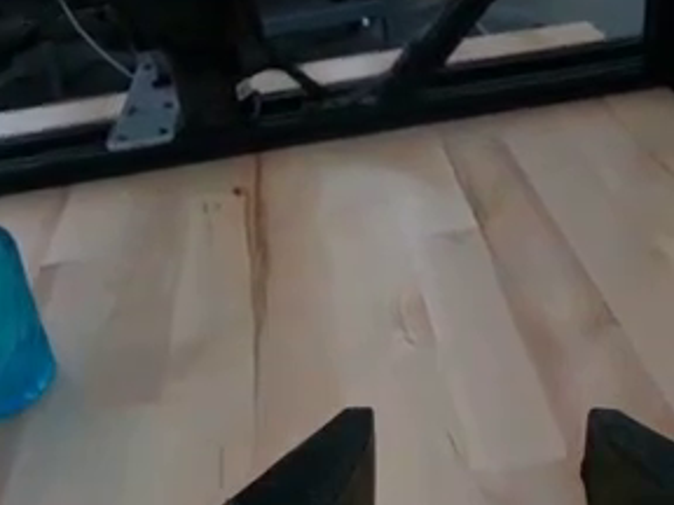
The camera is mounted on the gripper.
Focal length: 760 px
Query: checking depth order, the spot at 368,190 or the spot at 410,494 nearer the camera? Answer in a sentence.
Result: It's the spot at 410,494.
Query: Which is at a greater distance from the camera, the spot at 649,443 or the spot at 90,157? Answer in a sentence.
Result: That would be the spot at 90,157.
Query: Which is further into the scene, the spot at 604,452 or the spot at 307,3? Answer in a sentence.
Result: The farther one is the spot at 307,3.
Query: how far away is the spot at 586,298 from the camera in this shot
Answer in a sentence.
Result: That's 39 cm.
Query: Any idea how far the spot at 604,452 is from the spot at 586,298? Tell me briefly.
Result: Just about 31 cm.
